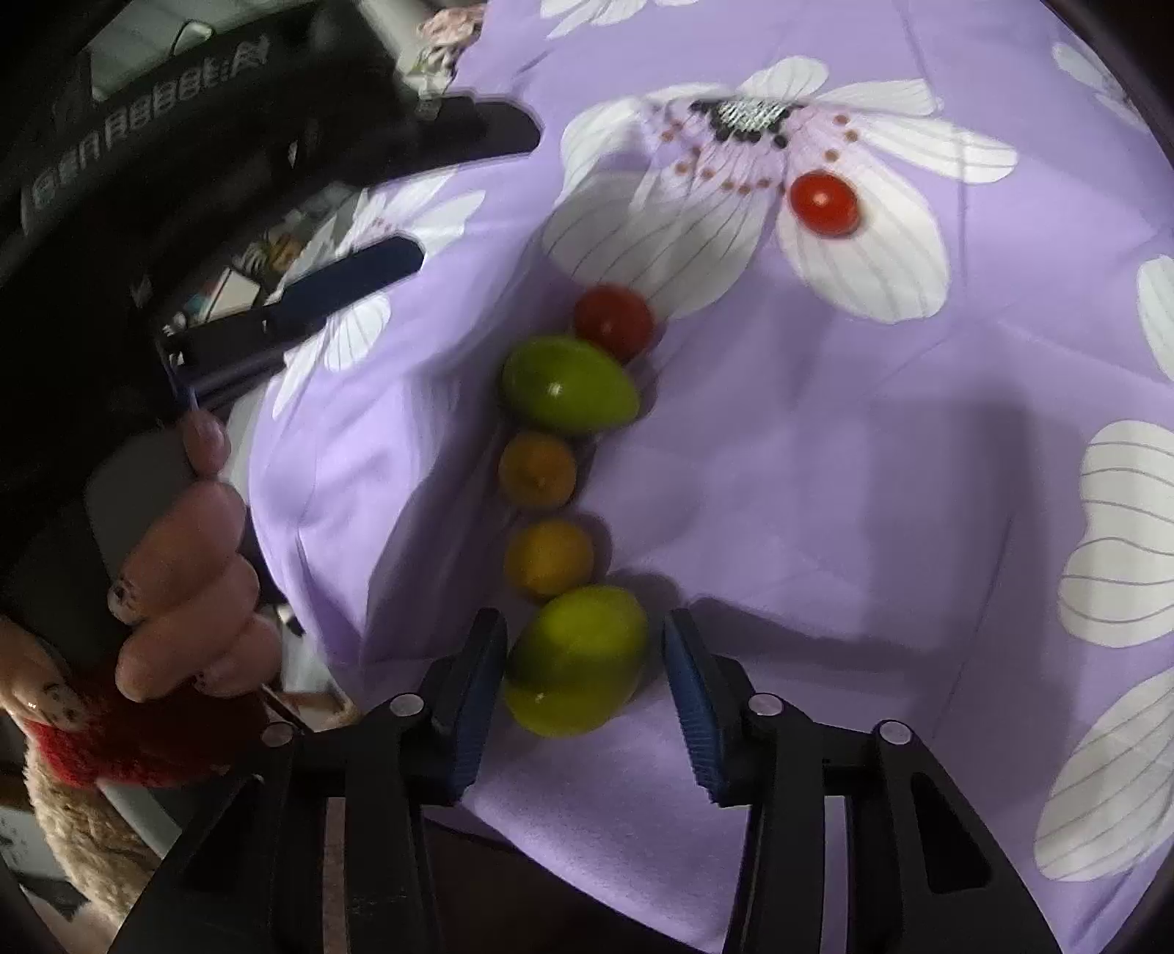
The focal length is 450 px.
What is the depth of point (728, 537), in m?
0.12
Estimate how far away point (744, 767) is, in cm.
6.3
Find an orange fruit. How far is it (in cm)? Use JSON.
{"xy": [549, 558], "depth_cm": 12.6}
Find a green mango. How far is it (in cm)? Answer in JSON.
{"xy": [577, 661], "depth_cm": 10.2}
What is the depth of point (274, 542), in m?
0.21
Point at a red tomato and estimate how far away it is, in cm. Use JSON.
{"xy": [613, 321], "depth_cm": 13.8}
